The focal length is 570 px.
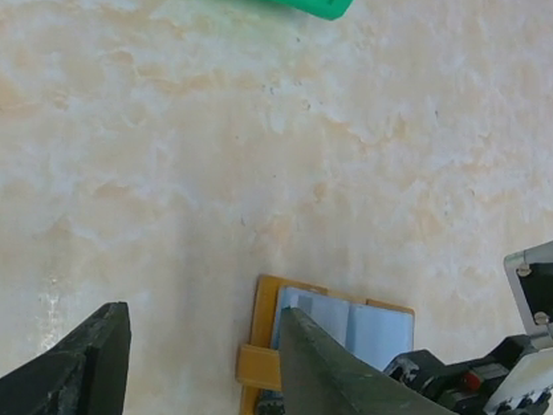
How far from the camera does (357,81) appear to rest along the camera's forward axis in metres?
0.432

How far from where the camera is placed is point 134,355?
0.277m

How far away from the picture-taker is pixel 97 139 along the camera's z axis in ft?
0.905

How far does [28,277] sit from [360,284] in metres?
0.238

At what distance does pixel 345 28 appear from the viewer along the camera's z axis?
0.428 metres

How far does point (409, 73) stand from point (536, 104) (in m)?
0.238

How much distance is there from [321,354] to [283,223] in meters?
0.257

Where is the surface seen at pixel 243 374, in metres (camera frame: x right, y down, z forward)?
(-0.019, 0.093, 0.315)

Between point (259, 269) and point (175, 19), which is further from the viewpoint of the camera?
point (259, 269)

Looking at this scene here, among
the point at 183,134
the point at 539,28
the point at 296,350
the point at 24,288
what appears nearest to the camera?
the point at 296,350

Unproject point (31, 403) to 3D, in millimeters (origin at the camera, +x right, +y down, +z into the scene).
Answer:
(-35, 28, 77)

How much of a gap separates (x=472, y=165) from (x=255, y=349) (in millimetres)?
310

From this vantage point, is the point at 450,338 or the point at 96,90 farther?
the point at 450,338

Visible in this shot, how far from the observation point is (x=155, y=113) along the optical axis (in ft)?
0.992

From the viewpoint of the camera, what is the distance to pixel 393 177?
0.451 m

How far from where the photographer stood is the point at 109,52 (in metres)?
0.286

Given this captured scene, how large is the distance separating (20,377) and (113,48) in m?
0.230

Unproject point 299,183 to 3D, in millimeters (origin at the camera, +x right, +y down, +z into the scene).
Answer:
(13, -15, 375)

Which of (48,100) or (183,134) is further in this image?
(183,134)

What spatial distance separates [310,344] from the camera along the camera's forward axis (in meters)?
0.111

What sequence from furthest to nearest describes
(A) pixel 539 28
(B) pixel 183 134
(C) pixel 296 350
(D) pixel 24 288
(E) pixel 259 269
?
(A) pixel 539 28
(E) pixel 259 269
(B) pixel 183 134
(D) pixel 24 288
(C) pixel 296 350

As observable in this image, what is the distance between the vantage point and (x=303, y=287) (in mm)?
361

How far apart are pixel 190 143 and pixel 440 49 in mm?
293
